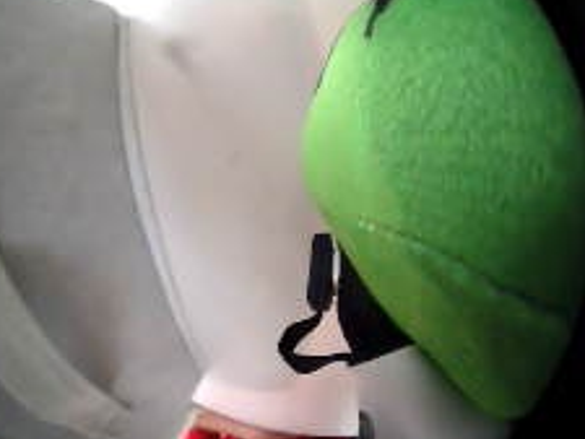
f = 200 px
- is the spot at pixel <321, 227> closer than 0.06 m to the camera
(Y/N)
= N
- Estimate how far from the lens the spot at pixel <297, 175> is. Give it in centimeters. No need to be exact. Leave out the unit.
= 10
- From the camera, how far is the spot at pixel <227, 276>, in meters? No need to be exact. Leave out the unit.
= 0.13
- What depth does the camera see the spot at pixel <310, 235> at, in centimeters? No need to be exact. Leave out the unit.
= 11
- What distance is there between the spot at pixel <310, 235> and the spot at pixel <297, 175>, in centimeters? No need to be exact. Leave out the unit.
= 3
